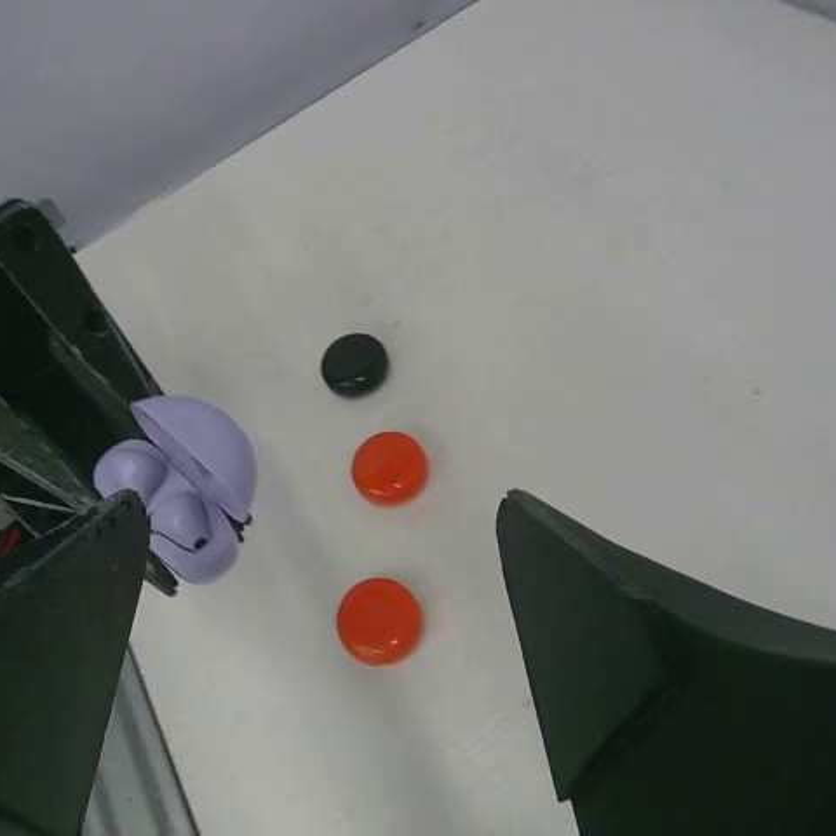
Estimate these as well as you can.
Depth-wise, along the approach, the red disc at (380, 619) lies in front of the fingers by 76 millimetres.
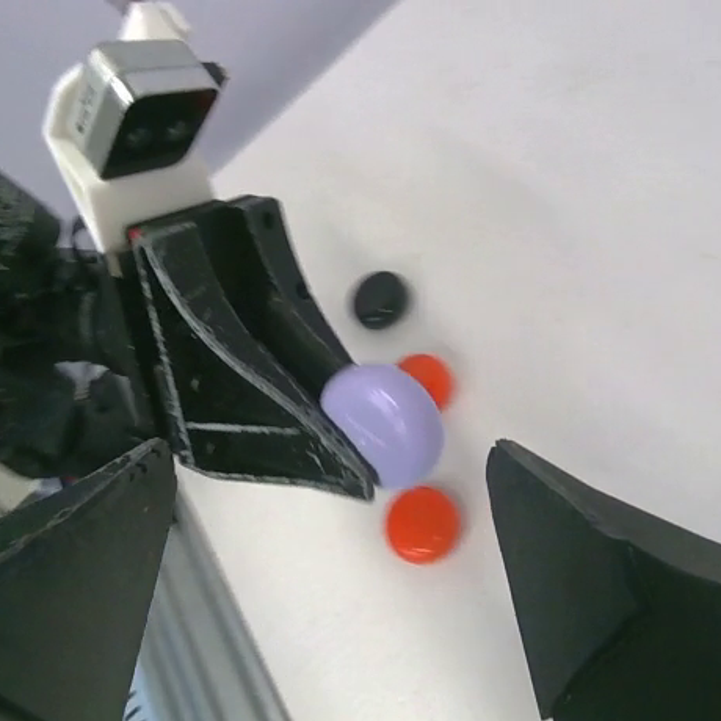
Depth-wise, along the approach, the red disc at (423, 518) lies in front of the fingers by 96 millimetres.
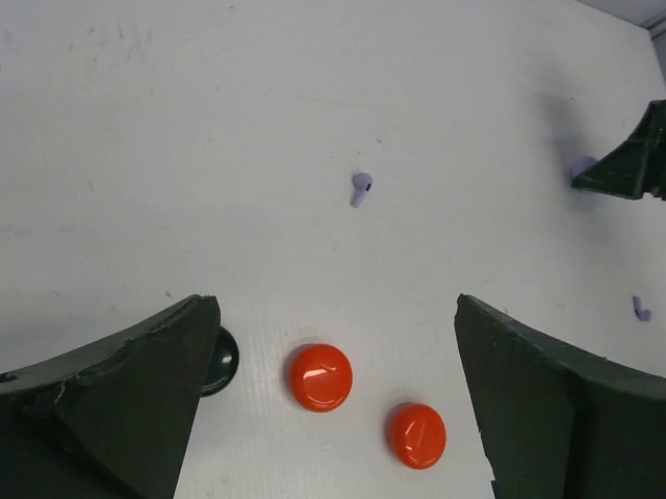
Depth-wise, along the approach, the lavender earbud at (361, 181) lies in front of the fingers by 203 millimetres.
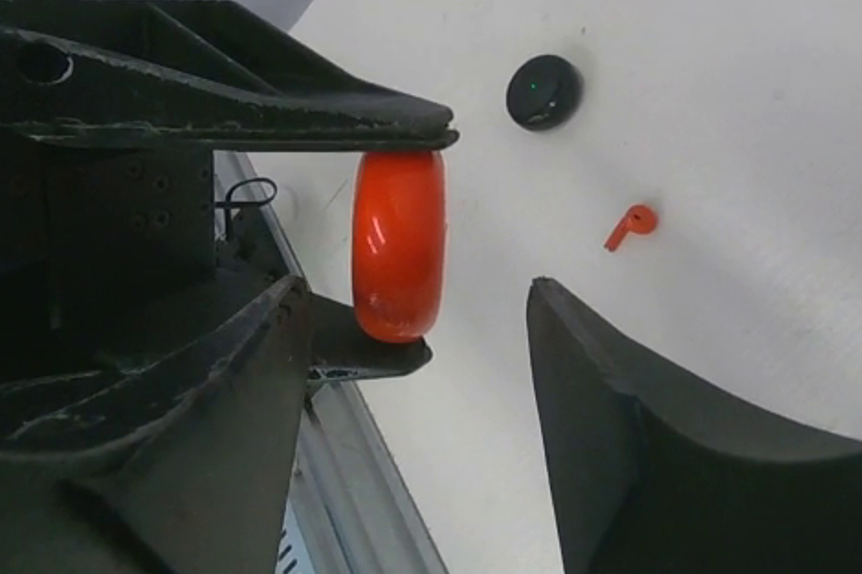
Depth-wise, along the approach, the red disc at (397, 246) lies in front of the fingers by 8 millimetres.
